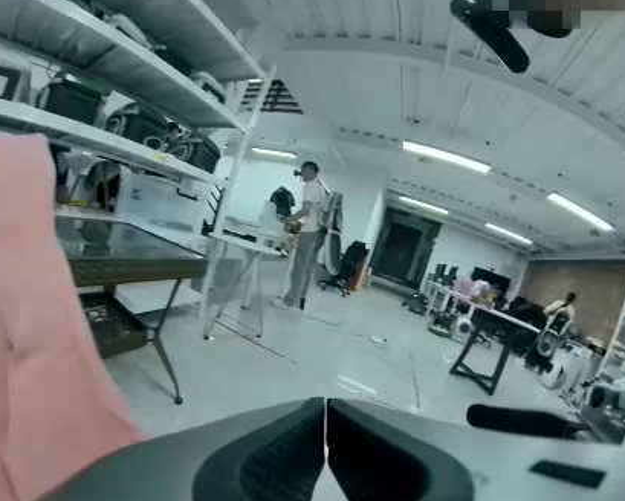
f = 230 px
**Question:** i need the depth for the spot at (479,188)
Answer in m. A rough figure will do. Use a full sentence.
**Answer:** The spot at (479,188) sits 4.1 m from the camera.

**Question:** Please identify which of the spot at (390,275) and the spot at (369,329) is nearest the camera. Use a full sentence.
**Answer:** Weighing the spot at (390,275) against the spot at (369,329) for camera distance, the nearer is the spot at (369,329).

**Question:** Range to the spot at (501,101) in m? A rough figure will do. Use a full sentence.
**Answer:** The spot at (501,101) lies at roughly 1.9 m from the camera.

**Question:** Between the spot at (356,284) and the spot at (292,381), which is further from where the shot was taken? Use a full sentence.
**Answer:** In this photo, of the spot at (292,381) and the spot at (356,284), the more distant one is the spot at (356,284).

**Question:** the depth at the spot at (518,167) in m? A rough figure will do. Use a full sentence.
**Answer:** In this image, the depth of the spot at (518,167) is roughly 2.8 m.

